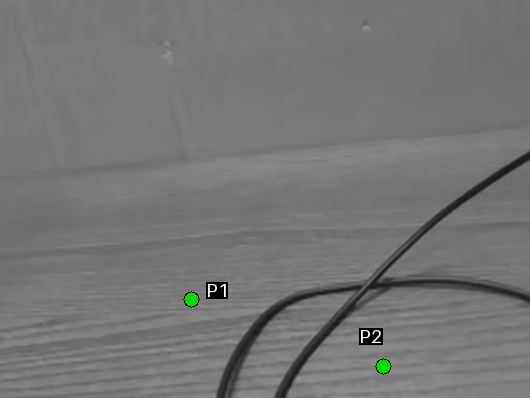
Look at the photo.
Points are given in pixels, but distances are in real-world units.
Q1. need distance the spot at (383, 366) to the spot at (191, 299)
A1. About 14.3 cm.

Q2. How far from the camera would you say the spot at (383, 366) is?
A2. About 36.2 cm.

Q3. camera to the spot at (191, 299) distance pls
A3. About 44.0 cm.

